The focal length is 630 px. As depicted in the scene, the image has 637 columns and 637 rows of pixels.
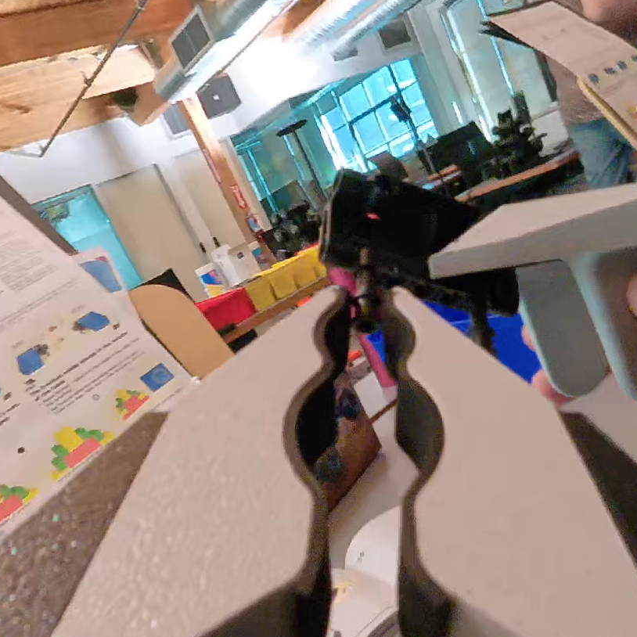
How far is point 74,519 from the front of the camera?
0.08m

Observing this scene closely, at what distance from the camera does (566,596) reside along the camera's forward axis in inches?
2.58

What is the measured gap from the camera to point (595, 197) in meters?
0.15

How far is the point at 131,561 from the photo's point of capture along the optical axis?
0.07m

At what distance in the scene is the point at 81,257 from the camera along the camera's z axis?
0.78m

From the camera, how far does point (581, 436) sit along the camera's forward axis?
0.09 metres

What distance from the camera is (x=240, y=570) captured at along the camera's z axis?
0.07 metres

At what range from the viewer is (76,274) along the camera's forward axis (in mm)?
756
